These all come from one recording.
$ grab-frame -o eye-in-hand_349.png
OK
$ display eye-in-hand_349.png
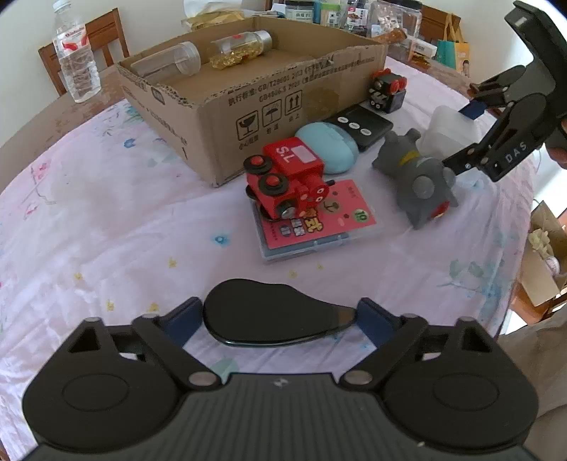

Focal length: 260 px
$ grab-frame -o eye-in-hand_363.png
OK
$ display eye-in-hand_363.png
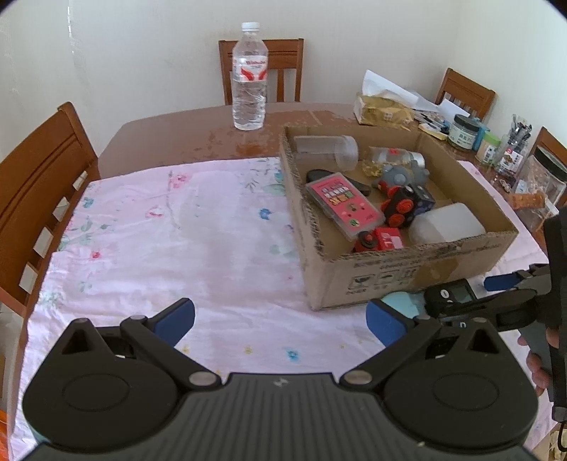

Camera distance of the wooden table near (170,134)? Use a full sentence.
Relative to the camera, the wooden table near (170,134) sits at a depth of 48.6 cm.
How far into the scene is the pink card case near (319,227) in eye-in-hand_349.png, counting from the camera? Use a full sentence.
The pink card case near (319,227) in eye-in-hand_349.png lies at roughly 17.2 cm from the camera.
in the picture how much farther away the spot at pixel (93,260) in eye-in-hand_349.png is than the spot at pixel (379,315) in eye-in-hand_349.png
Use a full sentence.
Relative to the spot at pixel (379,315) in eye-in-hand_349.png, the spot at pixel (93,260) in eye-in-hand_349.png is further back by 5.0 cm.
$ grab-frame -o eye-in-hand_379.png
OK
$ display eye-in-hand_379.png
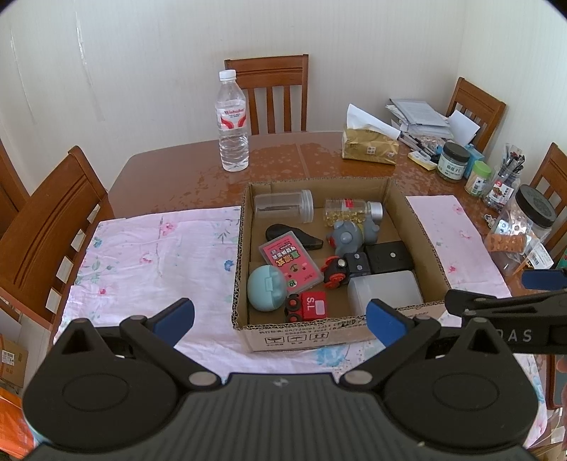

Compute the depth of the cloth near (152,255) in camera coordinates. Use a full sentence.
From the viewpoint of this photo, the cloth near (152,255) is 40.2 cm away.
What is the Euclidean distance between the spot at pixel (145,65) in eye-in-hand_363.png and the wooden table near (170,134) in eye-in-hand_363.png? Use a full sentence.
The Euclidean distance from the spot at pixel (145,65) in eye-in-hand_363.png to the wooden table near (170,134) in eye-in-hand_363.png measures 84.1 cm.
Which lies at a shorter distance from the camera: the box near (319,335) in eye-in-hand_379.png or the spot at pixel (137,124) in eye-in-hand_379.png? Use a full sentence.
From the camera's viewpoint, the closer of the box near (319,335) in eye-in-hand_379.png and the spot at pixel (137,124) in eye-in-hand_379.png is the box near (319,335) in eye-in-hand_379.png.
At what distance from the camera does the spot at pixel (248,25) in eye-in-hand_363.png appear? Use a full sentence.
The distance from the camera to the spot at pixel (248,25) in eye-in-hand_363.png is 35.4 cm.
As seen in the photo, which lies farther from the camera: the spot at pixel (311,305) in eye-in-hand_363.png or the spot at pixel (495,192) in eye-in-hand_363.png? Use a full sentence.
Between the spot at pixel (311,305) in eye-in-hand_363.png and the spot at pixel (495,192) in eye-in-hand_363.png, the object deeper in the scene is the spot at pixel (495,192) in eye-in-hand_363.png.
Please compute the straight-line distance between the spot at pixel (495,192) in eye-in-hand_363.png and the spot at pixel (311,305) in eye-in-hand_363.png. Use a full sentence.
The 3D distance between the spot at pixel (495,192) in eye-in-hand_363.png and the spot at pixel (311,305) in eye-in-hand_363.png comes to 46.4 cm.
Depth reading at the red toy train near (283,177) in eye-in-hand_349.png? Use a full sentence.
From the lens, the red toy train near (283,177) in eye-in-hand_349.png is about 15.6 cm away.
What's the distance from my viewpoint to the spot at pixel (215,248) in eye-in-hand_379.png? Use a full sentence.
The z-distance from the camera to the spot at pixel (215,248) in eye-in-hand_379.png is 41.1 cm.
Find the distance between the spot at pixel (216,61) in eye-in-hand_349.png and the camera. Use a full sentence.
The depth of the spot at pixel (216,61) in eye-in-hand_349.png is 29.8 cm.
